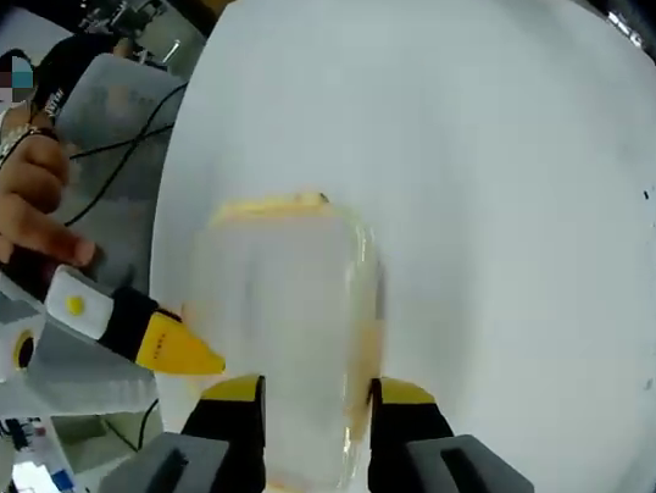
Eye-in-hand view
Q: I wonder if the spot at (x=513, y=209) is further away from the camera than the spot at (x=155, y=231). Reply YES or NO.
A: NO.
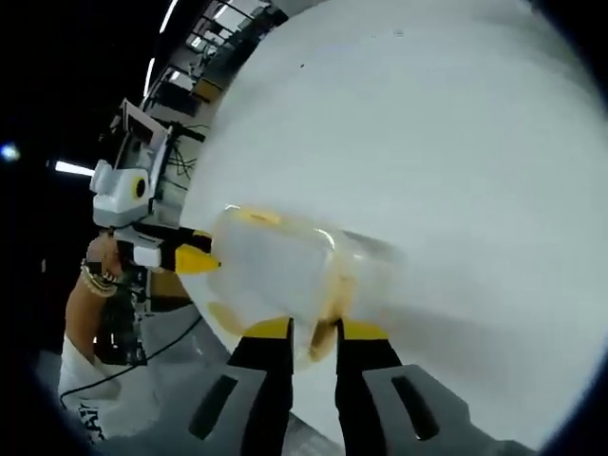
Q: I wonder if the spot at (x=245, y=170) is further away from the camera than the spot at (x=375, y=245). Reply YES or NO.
A: YES.
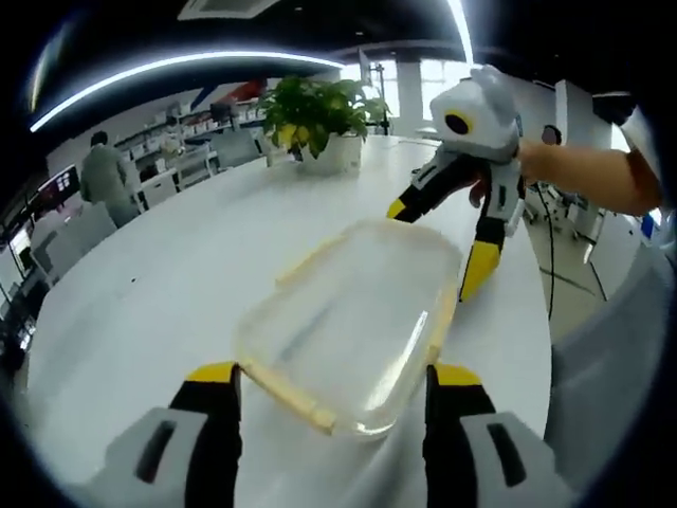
Q: I wonder if the spot at (x=277, y=245) is further away from the camera than the spot at (x=272, y=224). Reply YES or NO.
A: NO.
